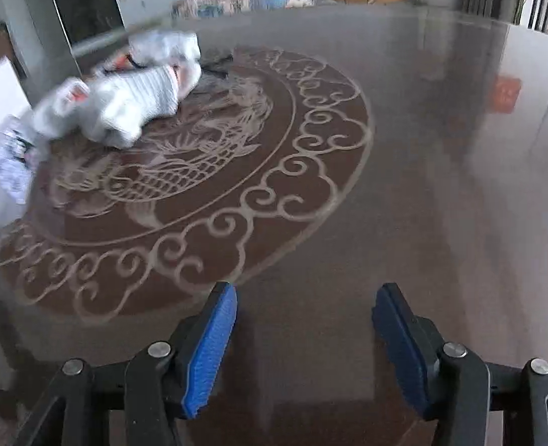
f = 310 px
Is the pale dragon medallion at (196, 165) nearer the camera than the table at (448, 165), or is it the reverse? the table
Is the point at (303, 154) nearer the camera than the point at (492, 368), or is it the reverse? the point at (492, 368)
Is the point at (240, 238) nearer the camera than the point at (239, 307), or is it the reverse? the point at (239, 307)
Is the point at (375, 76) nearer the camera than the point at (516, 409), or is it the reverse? the point at (516, 409)
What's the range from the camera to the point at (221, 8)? 65.0 cm
